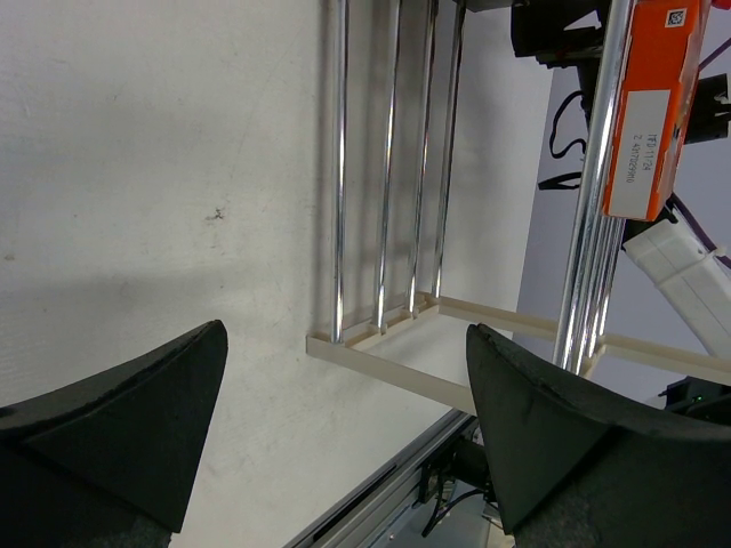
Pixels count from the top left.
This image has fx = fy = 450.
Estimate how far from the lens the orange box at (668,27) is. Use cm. 20.4 cm
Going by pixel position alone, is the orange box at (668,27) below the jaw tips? no
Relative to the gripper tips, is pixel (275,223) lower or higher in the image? higher
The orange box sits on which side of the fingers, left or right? right
